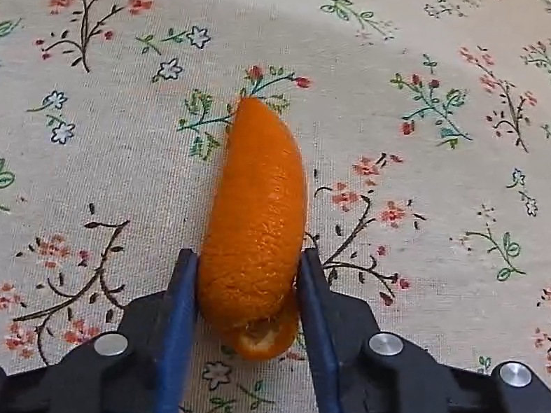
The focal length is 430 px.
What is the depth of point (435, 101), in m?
0.18
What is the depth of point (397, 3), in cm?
20.2
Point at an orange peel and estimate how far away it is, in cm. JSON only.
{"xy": [257, 214], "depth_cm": 11.6}
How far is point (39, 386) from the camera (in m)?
0.07
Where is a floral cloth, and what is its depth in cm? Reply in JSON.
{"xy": [47, 46], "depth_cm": 15.9}
